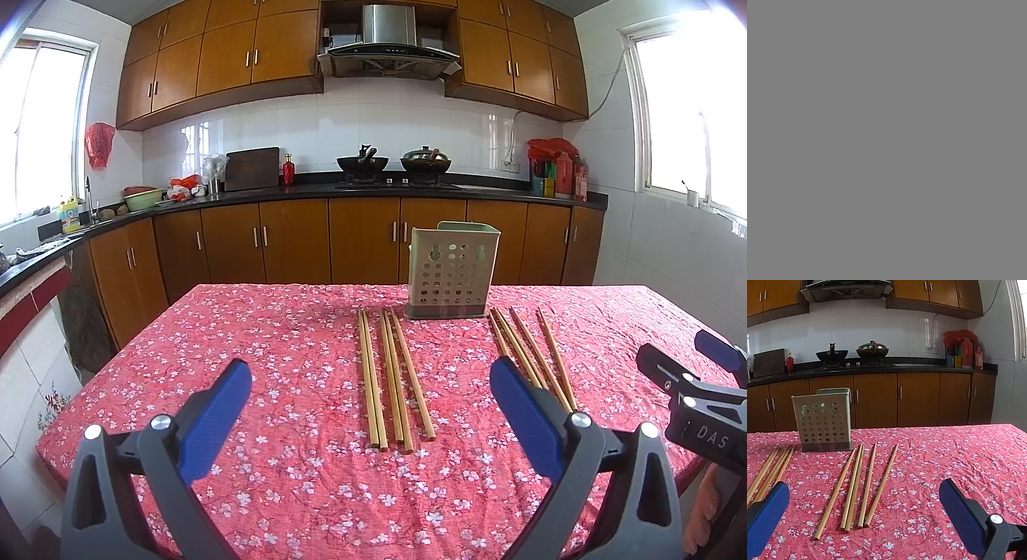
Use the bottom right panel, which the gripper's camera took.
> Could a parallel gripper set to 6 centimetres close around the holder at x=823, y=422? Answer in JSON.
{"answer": false}
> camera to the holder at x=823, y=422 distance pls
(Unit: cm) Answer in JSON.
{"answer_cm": 40.1}
